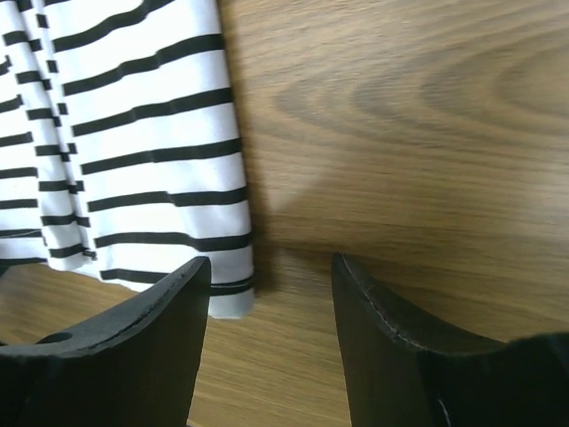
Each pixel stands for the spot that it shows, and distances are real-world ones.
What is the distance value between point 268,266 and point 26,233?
0.496ft

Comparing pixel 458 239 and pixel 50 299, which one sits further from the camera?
pixel 50 299

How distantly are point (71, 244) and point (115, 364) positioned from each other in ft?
0.557

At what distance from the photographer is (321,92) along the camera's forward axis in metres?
0.131

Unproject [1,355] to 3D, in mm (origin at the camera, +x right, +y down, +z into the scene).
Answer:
(-31, 15, 42)

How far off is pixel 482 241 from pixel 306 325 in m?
0.080

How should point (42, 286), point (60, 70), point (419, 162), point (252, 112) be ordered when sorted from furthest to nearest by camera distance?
point (42, 286) → point (60, 70) → point (252, 112) → point (419, 162)

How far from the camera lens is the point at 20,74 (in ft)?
0.617

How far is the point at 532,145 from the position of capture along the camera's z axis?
0.349 feet

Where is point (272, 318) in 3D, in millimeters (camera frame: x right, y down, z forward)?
(-6, 47, 177)

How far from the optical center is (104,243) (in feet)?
0.660

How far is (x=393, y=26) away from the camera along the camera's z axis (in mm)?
114

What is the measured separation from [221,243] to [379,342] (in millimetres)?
95

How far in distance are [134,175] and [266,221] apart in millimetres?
67

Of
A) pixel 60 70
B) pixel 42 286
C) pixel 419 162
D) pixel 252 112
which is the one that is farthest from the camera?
pixel 42 286

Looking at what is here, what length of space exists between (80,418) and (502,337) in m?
0.124

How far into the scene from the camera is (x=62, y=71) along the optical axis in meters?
0.178

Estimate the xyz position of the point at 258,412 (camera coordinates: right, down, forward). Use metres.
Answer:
(-0.014, 0.104, 0.204)

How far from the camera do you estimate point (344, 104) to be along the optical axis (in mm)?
128

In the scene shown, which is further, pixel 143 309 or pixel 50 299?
pixel 50 299

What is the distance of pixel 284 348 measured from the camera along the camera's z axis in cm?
17.9

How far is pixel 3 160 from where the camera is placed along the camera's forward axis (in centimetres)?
22.1

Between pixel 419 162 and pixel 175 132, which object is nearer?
pixel 419 162
